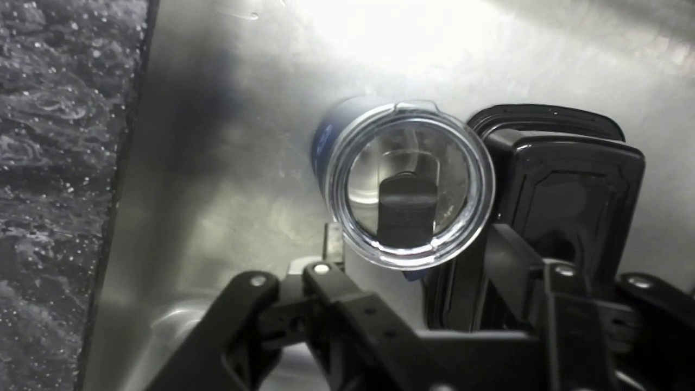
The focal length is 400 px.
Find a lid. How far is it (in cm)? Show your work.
Pixel: (411, 183)
Edges: (372, 114), (450, 258)
Apparent size = √((450 − 372)² + (258 − 114)²) = 164 px
True size ≈ 9.5 cm
Distance from the camera = focal length × true size ÷ apparent size = 400 × 9.5 ÷ 164 = 23.2 cm
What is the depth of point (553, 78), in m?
0.320
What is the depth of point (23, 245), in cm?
17.1
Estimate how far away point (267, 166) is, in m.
0.313
